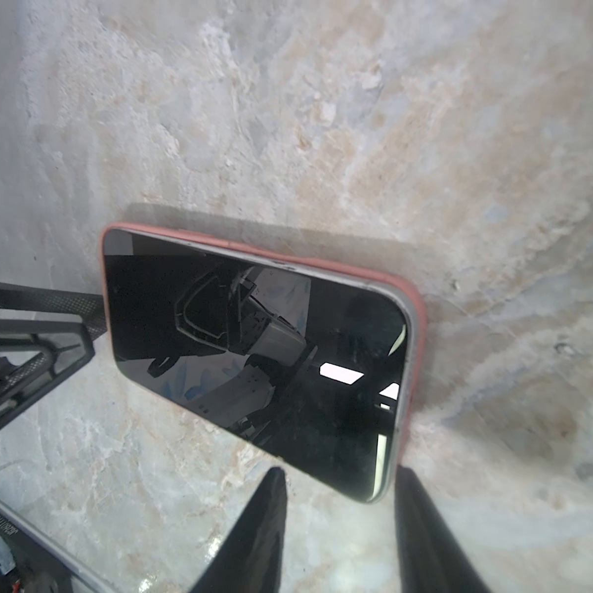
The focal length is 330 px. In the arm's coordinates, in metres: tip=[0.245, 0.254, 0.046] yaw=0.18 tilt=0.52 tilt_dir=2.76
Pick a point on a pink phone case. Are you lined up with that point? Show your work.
Pink phone case: at (419, 317)
Going straight down, the gripper lands at: (364, 442)
Gap right in the image ≈ 0.016 m
Gap up in the image ≈ 0.042 m
Image right, in the arm's axes = (cos(yaw), sin(yaw)) = (cos(0.18), sin(0.18)) = (0.984, 0.179)
Image up, in the arm's axes = (-sin(yaw), cos(yaw)) = (-0.179, 0.984)
Move = gap right · image right + gap up · image up = 0.016 · (0.984, 0.179) + 0.042 · (-0.179, 0.984) = (0.008, 0.044) m
Goal = tip + move = (0.245, 0.254) + (0.008, 0.044) = (0.253, 0.298) m
Distance to move = √(0.008² + 0.044²) = 0.045 m
Lined up (within 0.02 m)? 0.045 ≥ 0.02, so no
